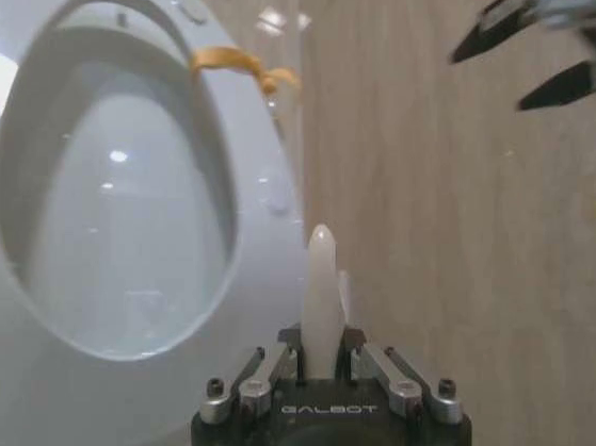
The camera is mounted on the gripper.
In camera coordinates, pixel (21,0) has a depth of 12.8 inches.
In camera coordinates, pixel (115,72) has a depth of 16.5 inches.
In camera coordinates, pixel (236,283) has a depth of 12.7 inches.
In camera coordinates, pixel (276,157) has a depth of 16.0 inches.
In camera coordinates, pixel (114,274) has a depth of 14.3 inches.
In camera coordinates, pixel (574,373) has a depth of 17.2 inches.
